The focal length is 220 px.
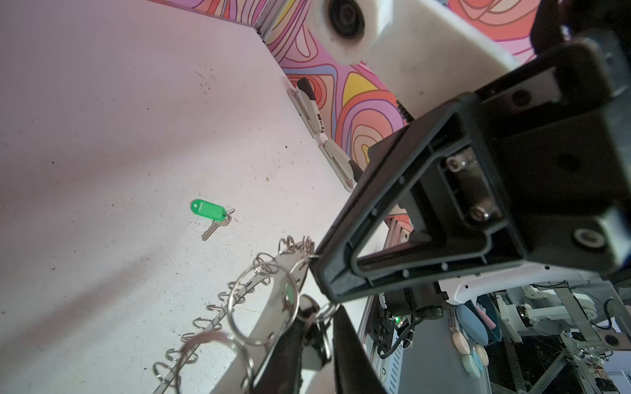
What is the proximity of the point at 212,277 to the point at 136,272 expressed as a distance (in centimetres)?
8.0

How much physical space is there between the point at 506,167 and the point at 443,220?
30 millimetres

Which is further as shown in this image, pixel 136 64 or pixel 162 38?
pixel 162 38

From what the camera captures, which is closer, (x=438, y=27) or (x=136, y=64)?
(x=438, y=27)

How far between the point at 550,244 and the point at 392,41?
0.099 m

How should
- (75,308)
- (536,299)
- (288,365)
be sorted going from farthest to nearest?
(536,299) > (75,308) > (288,365)

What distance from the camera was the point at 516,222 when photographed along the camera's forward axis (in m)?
0.087

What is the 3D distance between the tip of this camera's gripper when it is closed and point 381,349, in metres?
0.423

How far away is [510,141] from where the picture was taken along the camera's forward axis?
83mm

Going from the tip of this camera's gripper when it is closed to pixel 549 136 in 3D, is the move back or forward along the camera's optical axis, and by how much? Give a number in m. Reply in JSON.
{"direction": "back", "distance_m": 0.022}

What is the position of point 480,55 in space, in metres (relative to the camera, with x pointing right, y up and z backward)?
(0.066, 0.052, -0.089)

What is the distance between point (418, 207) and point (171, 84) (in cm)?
43.4

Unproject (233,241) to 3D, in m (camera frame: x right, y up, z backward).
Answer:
(-0.123, -0.066, -0.326)

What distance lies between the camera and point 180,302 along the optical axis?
0.824 feet

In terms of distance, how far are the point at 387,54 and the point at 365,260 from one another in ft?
0.297

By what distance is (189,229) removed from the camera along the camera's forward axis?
0.292 meters

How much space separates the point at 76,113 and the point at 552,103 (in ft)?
1.359

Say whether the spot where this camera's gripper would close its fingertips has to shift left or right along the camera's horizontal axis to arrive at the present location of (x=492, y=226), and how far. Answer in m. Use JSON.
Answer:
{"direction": "right", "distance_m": 0.068}

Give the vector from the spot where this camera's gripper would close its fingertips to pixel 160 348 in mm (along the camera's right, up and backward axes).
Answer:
(-158, -96, -128)

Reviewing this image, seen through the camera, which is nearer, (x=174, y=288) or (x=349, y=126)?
(x=174, y=288)

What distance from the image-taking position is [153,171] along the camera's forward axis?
0.961ft

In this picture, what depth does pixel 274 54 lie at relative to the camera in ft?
2.444

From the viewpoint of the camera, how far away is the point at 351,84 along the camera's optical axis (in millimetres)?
667

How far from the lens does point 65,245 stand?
21.0 cm

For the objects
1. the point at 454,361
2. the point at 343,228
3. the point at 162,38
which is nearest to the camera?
the point at 343,228

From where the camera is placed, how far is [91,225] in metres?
0.228

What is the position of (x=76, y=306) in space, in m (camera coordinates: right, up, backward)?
(-0.216, -0.095, -0.198)
